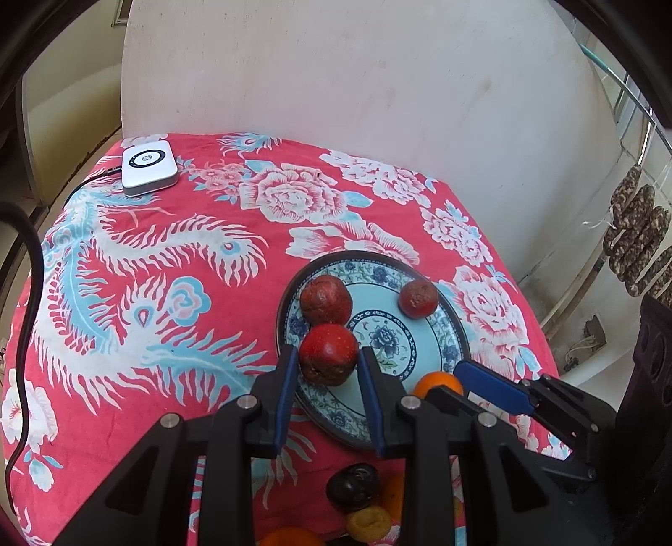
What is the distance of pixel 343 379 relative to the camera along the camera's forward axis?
0.402ft

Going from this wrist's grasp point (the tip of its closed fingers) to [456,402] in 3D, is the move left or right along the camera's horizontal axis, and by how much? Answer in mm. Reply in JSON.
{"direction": "right", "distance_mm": 64}

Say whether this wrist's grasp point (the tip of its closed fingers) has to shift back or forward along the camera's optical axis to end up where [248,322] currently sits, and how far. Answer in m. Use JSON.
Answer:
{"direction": "forward", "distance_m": 0.025}

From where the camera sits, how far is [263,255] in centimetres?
19.0

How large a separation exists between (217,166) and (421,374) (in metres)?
0.28

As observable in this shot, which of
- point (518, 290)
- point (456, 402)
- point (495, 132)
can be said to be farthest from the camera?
point (495, 132)

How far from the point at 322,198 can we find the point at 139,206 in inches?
7.23

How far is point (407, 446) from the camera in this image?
6.5cm

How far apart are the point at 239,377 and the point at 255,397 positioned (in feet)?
0.19

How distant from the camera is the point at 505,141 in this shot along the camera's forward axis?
350 millimetres

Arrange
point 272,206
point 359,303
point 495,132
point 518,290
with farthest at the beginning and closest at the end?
point 495,132, point 518,290, point 272,206, point 359,303

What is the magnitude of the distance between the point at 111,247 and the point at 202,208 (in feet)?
0.28

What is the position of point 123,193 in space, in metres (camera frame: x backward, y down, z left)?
(-0.180, -0.091, 0.195)

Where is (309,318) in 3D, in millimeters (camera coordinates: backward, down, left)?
(-153, 19, 9)

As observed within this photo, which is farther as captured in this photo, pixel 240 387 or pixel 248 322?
pixel 248 322

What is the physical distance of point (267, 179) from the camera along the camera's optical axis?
9.91 inches

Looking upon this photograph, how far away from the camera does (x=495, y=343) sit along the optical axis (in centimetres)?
21.1

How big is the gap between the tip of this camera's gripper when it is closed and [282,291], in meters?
0.06

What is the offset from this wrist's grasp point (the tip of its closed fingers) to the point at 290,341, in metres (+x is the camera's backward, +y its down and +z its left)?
(-0.016, -0.004, 0.019)

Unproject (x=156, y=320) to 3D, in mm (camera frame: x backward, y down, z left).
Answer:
(-133, 20, 104)

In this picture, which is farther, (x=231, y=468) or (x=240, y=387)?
(x=240, y=387)

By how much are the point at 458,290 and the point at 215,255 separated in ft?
0.76

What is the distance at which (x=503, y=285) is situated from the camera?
286mm

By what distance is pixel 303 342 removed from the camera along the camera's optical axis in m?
0.13

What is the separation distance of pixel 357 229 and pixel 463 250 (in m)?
0.16

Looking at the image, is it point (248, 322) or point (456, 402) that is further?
point (248, 322)

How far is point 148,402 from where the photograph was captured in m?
0.10
